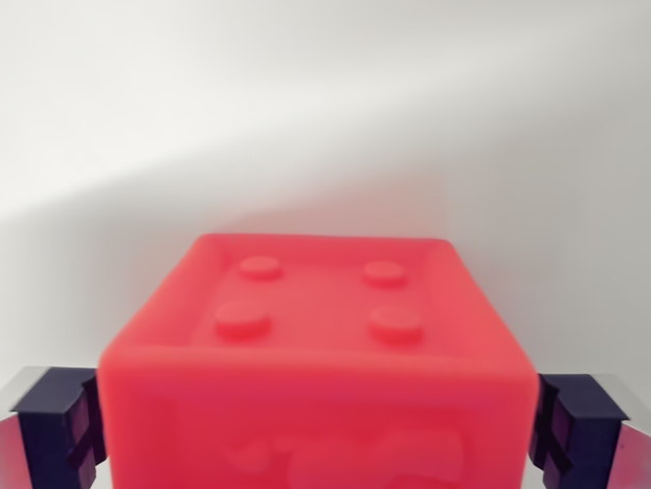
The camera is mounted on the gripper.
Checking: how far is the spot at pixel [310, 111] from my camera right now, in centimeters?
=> 10.4 cm
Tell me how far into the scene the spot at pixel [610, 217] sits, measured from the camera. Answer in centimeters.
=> 11.0 cm
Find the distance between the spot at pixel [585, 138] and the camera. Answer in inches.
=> 4.1 in
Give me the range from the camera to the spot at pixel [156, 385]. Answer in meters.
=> 0.068 m
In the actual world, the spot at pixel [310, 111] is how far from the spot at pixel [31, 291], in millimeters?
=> 71 mm
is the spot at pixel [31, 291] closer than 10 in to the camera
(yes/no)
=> yes
